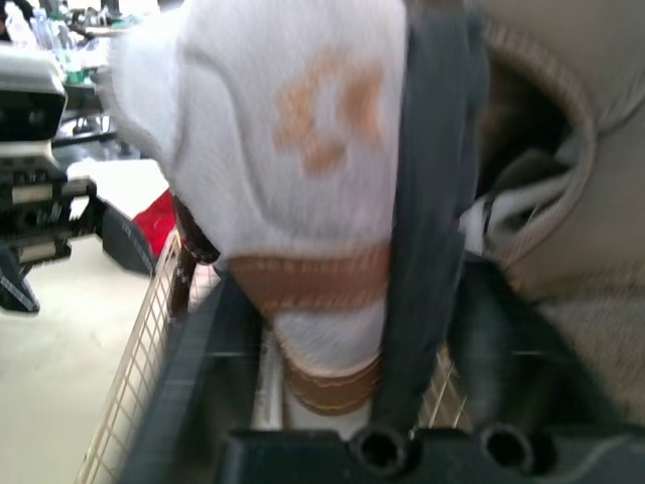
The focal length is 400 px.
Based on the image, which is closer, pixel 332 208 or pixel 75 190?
pixel 332 208

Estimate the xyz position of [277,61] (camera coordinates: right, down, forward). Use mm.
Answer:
(-6, -27, 58)

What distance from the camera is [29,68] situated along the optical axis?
0.189m

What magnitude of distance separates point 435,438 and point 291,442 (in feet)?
0.067

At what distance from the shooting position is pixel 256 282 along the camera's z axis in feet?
0.199

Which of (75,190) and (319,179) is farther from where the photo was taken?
(75,190)

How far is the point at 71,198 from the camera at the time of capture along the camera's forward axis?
0.223 metres

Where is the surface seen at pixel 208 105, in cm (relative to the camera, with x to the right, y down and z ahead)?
(-1.7, -2.1, 6.2)

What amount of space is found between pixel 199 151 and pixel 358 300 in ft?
0.113

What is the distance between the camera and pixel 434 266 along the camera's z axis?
6.3 centimetres

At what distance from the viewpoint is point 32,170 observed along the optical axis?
207 mm

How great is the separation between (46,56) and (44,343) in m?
0.247

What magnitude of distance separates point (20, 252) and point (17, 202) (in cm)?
2.8

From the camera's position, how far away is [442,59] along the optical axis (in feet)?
0.193

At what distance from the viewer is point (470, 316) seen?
2.82 inches

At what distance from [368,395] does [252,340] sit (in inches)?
1.00

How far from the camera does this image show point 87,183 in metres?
0.227

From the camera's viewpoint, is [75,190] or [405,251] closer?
[405,251]

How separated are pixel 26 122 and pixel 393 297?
22.2cm

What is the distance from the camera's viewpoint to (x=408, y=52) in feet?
0.189

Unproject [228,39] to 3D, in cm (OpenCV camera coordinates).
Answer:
(-1.4, -3.1, 6.0)
